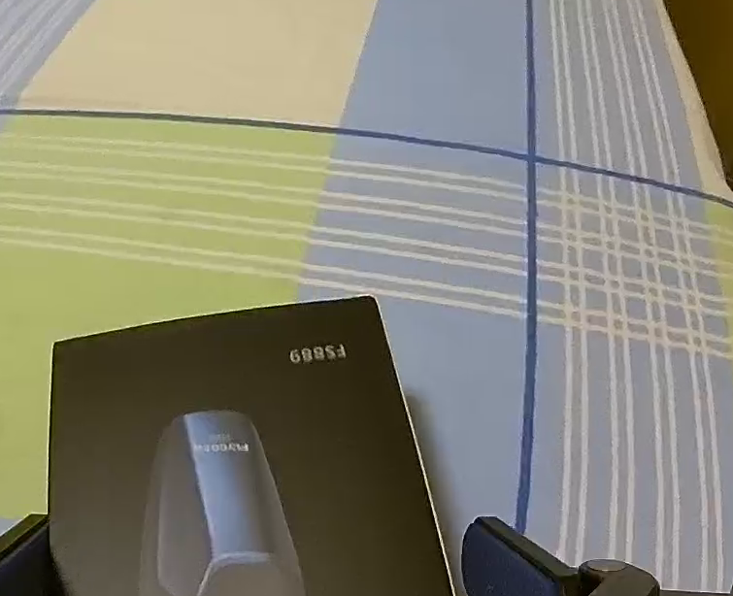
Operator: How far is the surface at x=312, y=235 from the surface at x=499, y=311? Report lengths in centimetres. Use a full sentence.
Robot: The actual distance between the surface at x=312, y=235 and the surface at x=499, y=311 is close to 6.7 cm.
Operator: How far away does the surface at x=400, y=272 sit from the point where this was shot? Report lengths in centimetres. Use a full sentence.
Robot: The surface at x=400, y=272 lies at roughly 23.5 cm from the camera.
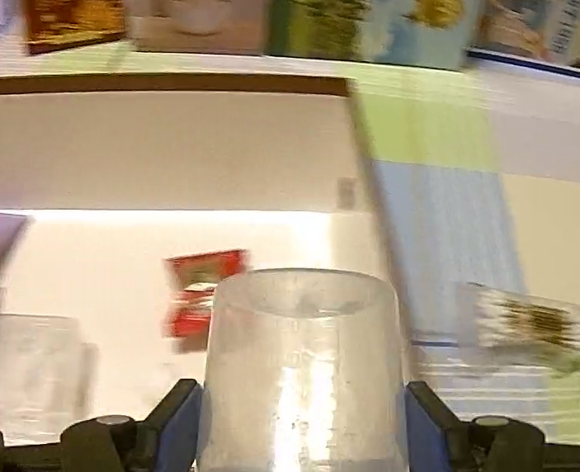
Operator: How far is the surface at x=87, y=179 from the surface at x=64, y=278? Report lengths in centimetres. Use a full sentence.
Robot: The actual distance between the surface at x=87, y=179 and the surface at x=64, y=278 is close to 7.0 cm.
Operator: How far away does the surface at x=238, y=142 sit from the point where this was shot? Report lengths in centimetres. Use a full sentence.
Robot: The surface at x=238, y=142 lies at roughly 39.3 cm from the camera.
